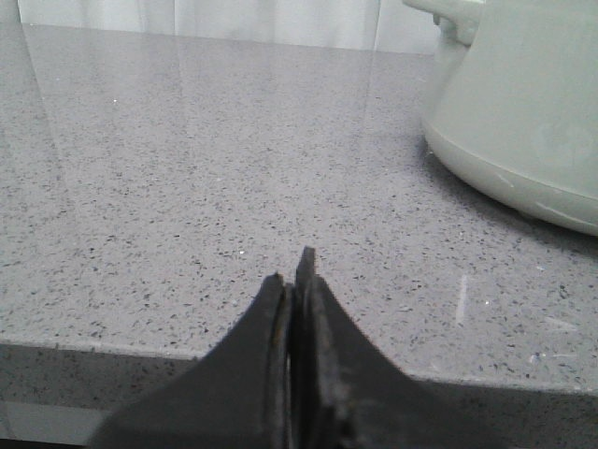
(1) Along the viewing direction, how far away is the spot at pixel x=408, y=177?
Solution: The camera is separated from the spot at pixel x=408, y=177 by 336 millimeters.
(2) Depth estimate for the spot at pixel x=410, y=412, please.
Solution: In this image, the depth of the spot at pixel x=410, y=412 is roughly 61 millimeters.
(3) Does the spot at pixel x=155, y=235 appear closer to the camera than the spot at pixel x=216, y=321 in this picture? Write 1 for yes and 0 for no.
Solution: 0
